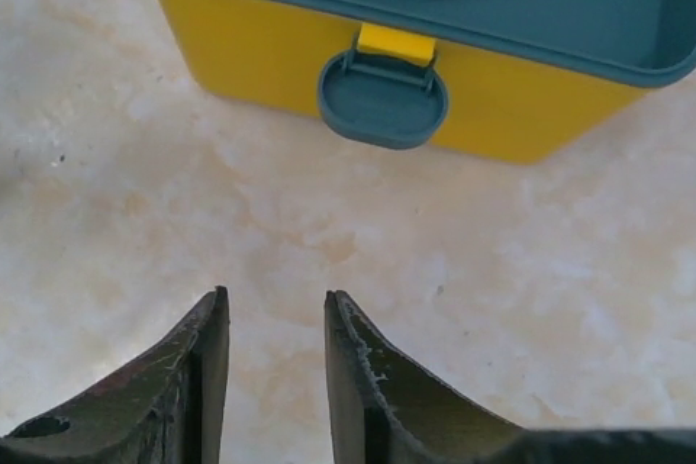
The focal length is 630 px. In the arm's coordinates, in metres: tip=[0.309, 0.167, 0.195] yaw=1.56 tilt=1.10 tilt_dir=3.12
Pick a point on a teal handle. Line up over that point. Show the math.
Teal handle: at (384, 102)
Going straight down, the gripper lands at: (274, 336)
Error right in the image ≈ 0.040 m
Error up in the image ≈ 0.082 m
Image right, in the arm's axes = (cos(yaw), sin(yaw)) = (cos(1.56), sin(1.56)) = (0.011, 1.000)
Image up, in the arm's axes = (-sin(yaw), cos(yaw)) = (-1.000, 0.011)
Move = error right × image right + error up × image up = 0.040 × (0.011, 1.000) + 0.082 × (-1.000, 0.011) = (-0.082, 0.041) m
New position = tip + move = (0.309, 0.167) + (-0.082, 0.041) = (0.227, 0.208) m
Length of the move = √((-0.082)² + 0.041²) = 0.092 m
Lined up already (within 0.02 m)? 0.092 ≥ 0.02, so no
